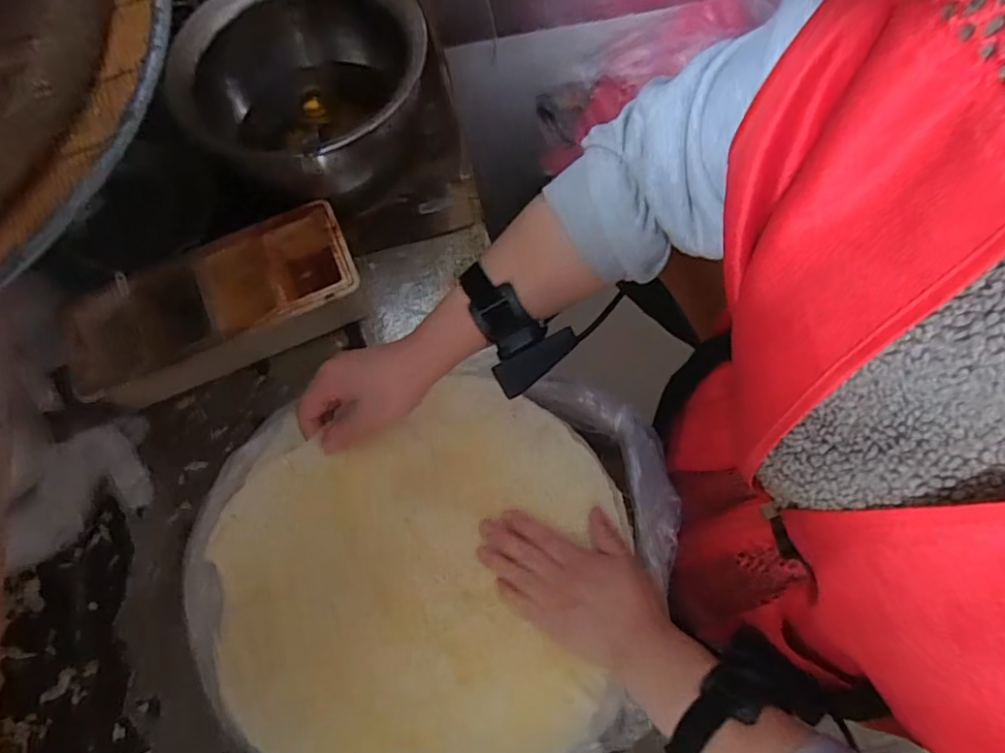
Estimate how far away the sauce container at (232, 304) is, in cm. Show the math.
Endpoints: (66, 369), (350, 257)
Real size ≈ 32.6 cm
Apparent size = √((350 - 66)² + (369 - 257)²) = 305 px
Focal length ≈ 550 px
Distance from the camera = focal length × real size / apparent size = 550 × 32.6 / 305 = 58.8 cm
